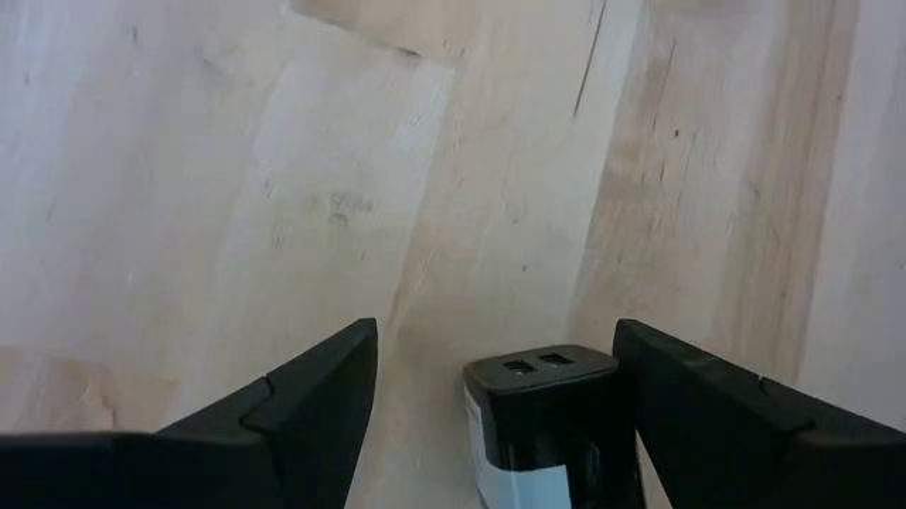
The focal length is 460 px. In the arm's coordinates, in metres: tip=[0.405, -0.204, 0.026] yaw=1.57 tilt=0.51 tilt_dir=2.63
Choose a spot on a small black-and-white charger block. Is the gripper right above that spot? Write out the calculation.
Small black-and-white charger block: at (540, 414)
Going straight down, the gripper lands at: (498, 339)
Offset right in the picture ≈ -0.001 m
Offset up in the picture ≈ -0.012 m
Picture right, in the arm's axes = (cos(yaw), sin(yaw)) = (cos(1.57), sin(1.57)) = (0.001, 1.000)
Picture up, in the arm's axes = (-sin(yaw), cos(yaw)) = (-1.000, 0.001)
Move = offset right * picture right + offset up * picture up = -0.001 * (0.001, 1.000) + (-0.012) * (-1.000, 0.001) = (0.012, -0.001) m
Goal = tip + move = (0.405, -0.204) + (0.012, -0.001) = (0.417, -0.205) m
Distance to move = sqrt(0.012^2 + (-0.001)^2) = 0.012 m
Lined up (within 0.02 m)? 0.012 < 0.02, so yes
